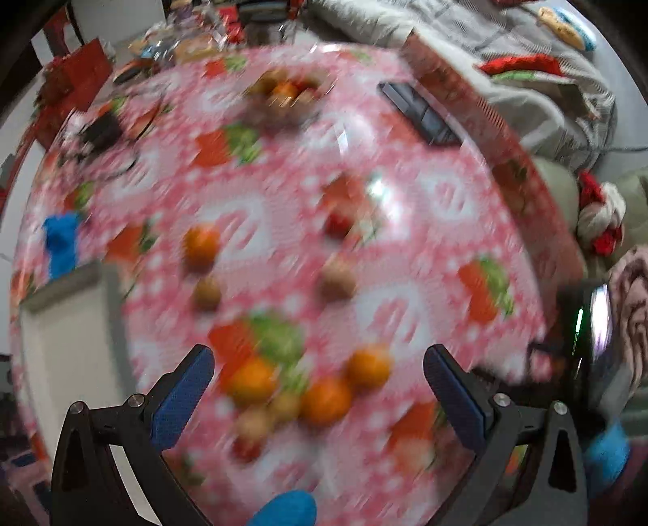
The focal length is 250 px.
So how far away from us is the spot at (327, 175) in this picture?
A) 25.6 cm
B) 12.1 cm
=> A) 25.6 cm
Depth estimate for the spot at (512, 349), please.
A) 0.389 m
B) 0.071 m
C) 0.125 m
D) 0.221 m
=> D) 0.221 m
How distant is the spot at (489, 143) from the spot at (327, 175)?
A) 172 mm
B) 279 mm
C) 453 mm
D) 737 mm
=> B) 279 mm
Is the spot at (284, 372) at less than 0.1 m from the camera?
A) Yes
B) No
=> B) No
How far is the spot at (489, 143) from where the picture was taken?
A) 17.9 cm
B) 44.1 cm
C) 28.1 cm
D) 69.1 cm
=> C) 28.1 cm
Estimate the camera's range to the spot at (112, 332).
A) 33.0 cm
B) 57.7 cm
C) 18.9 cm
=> C) 18.9 cm
